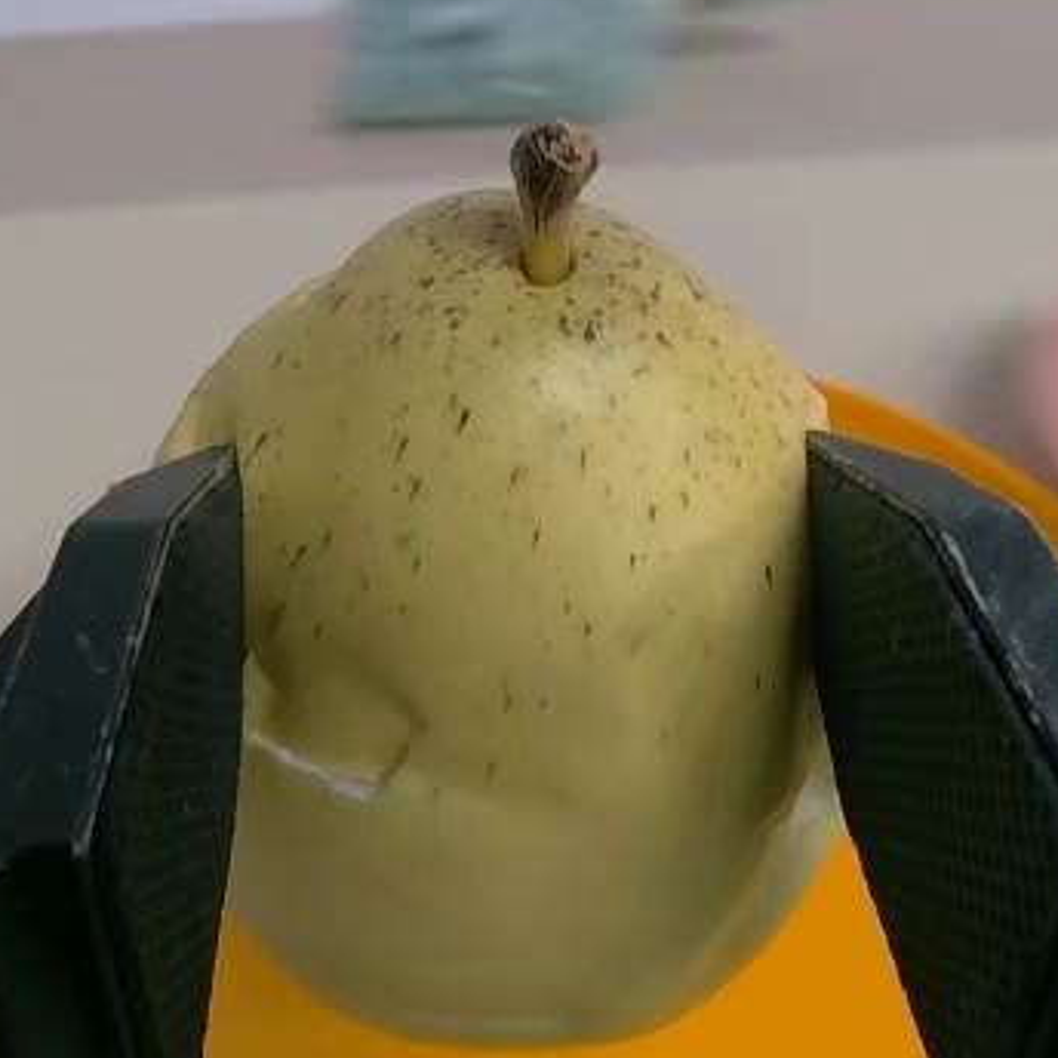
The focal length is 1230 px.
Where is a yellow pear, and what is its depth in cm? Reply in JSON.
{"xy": [502, 616], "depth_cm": 8.6}
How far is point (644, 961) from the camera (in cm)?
9.2
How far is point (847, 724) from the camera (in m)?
0.09
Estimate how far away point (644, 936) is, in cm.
9.1
